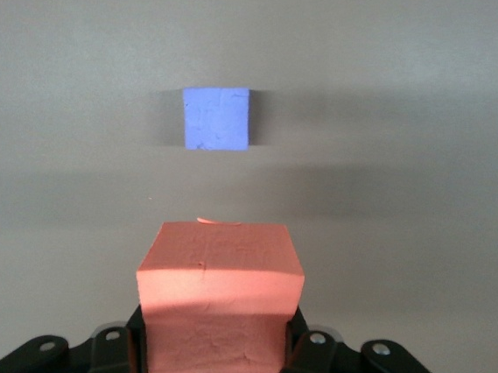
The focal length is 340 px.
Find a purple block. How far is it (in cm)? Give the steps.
Position in the image: (215, 111)
Edges: (185, 119), (248, 119)
Span in the image = 248 - 185 = 63 px
Physical span ~ 6.0 cm
Depth = focal length * physical span / span in the image = 340 * 6.0 / 63 = 32.4 cm
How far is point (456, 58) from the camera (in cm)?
36.0
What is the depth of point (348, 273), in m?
0.436
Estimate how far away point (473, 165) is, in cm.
39.4
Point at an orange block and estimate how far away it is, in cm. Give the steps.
Position in the image: (220, 283)
Edges: (142, 309), (295, 309)
Span in the image = 295 - 142 = 153 px
Physical span ~ 5.8 cm
Depth = focal length * physical span / span in the image = 340 * 5.8 / 153 = 12.9 cm
